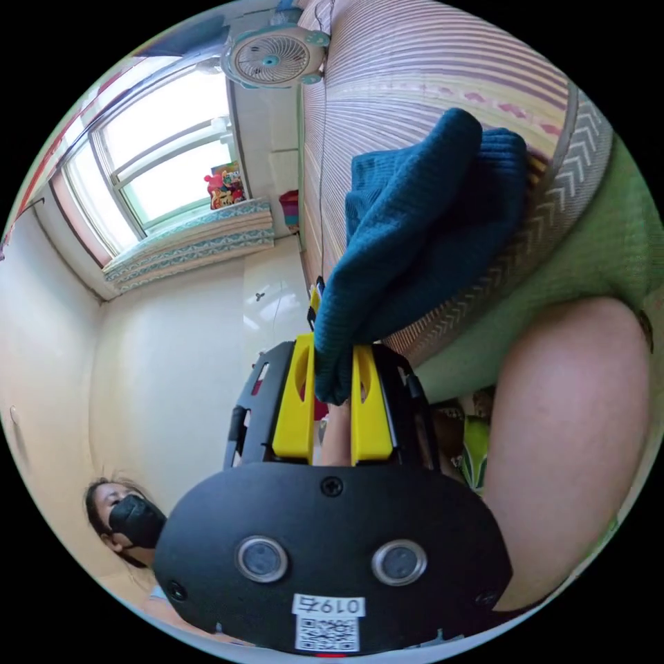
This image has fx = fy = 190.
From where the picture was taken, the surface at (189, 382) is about 1.46 m away.
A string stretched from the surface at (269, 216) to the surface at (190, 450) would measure 2.29 m.
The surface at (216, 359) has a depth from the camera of 1.55 m.
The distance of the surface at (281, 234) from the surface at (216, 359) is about 1.53 m.
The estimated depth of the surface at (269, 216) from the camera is 1.66 m.
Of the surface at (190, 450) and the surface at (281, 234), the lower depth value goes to the surface at (190, 450).
